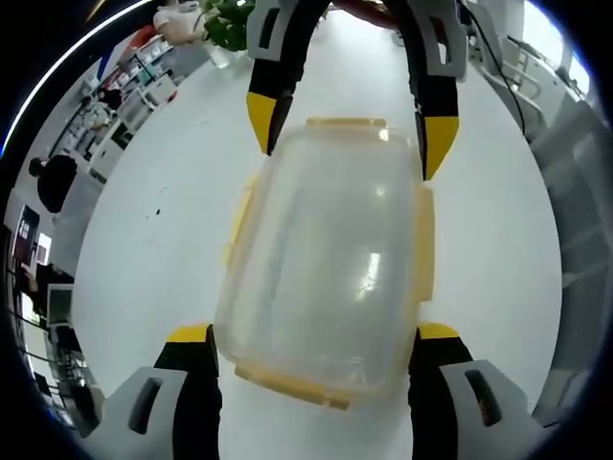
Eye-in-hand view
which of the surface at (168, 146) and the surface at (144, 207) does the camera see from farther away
surface at (168, 146)
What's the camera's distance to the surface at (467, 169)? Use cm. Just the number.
17.6
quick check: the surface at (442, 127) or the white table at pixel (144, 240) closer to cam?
surface at (442, 127)
